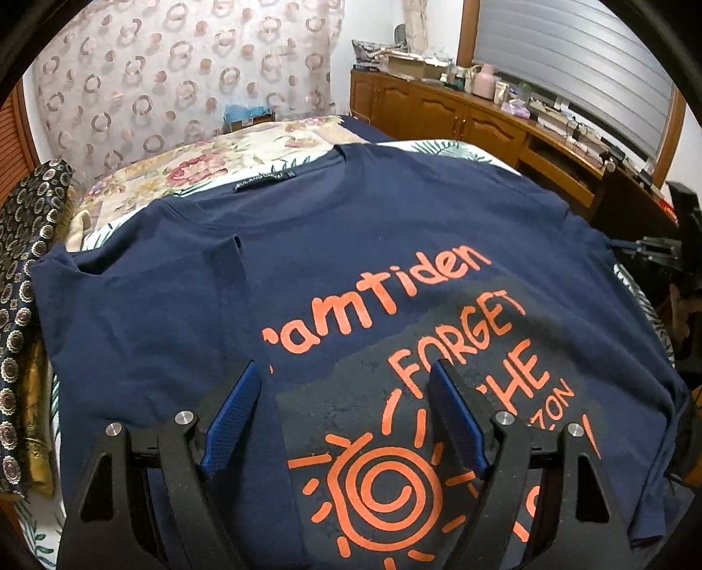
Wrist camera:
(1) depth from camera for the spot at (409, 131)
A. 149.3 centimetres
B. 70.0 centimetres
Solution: A
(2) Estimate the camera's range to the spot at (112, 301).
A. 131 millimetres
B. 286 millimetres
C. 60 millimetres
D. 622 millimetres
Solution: A
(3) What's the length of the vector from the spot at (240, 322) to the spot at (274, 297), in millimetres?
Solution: 24 millimetres.
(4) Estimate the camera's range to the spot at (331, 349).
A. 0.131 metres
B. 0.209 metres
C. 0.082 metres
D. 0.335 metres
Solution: A
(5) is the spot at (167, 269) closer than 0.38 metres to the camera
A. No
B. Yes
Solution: B
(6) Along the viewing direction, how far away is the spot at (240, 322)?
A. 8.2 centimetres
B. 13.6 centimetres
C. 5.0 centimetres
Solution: B
